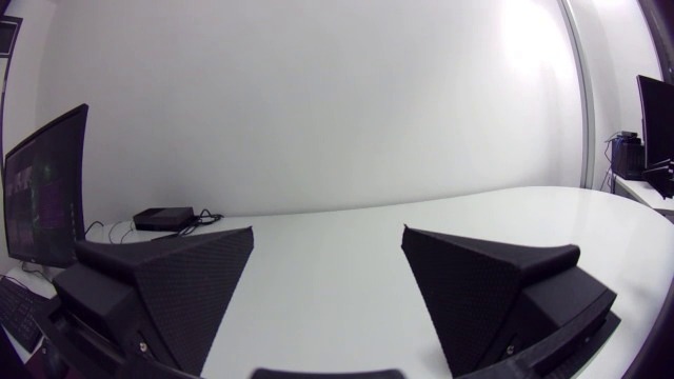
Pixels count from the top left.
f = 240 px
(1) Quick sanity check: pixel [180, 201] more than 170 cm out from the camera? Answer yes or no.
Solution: No.
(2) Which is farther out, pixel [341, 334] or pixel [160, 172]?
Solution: pixel [160, 172]
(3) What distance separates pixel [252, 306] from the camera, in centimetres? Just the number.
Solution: 33.8
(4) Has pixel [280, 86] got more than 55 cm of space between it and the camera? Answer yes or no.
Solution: Yes.
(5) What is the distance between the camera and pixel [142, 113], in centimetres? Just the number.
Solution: 75.3
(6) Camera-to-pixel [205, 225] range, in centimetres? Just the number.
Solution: 74.0
